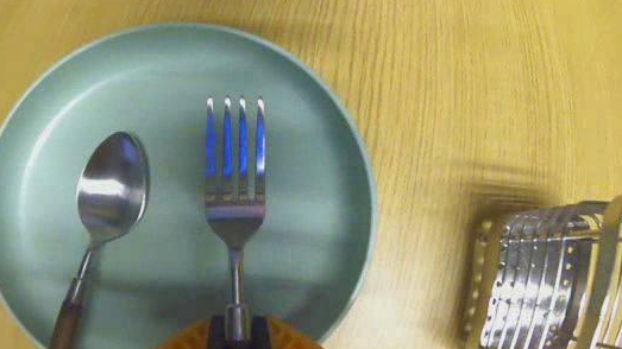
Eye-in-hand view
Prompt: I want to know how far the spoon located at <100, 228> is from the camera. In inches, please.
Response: 7 inches

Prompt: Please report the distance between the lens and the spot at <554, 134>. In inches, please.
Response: 9 inches

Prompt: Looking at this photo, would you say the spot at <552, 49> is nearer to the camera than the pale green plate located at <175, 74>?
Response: Nope

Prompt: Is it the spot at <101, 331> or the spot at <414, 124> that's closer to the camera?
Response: The spot at <101, 331>

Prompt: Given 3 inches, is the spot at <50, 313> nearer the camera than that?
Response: Nope

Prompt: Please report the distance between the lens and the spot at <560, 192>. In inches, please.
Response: 8 inches

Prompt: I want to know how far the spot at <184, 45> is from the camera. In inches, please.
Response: 8 inches

